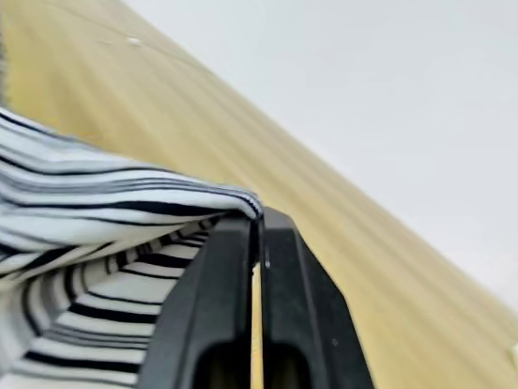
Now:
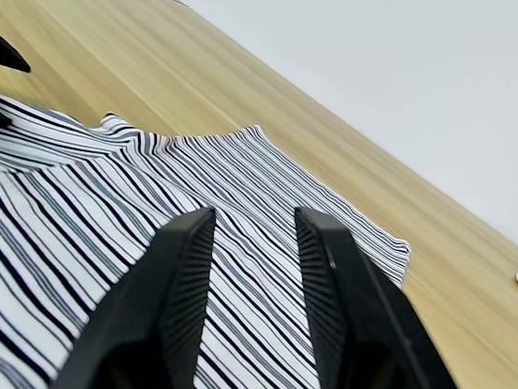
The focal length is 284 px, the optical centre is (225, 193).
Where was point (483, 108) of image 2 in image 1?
[471, 167]
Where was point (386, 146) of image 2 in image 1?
[380, 199]
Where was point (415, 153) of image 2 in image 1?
[409, 208]
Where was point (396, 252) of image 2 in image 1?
hidden
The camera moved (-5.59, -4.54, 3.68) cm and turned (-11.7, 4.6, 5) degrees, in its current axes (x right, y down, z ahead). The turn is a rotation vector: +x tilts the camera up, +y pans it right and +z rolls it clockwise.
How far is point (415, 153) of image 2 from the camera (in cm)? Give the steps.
Same point in image 1: (409, 208)
Lens distortion: small
Without the rotation = (409, 208) rotated by (11.7, -4.6, -5) degrees = (379, 136)
Shift in x = 379 - 415 = -36 px
Pixels from centre = 379 - 225 = 154 px
Depth = (focal length × move right - pixels from centre × move ahead) / shift = (284 × (-5.59) - 154 × 3.68) / (-36) = (-1587.56 - 566.72) / (-36) = -2154.28 / (-36) = 59.8 cm
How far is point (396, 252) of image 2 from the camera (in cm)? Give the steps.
Same point in image 1: hidden, so can't triangulate
Depth by eye ≈ 36.6 cm
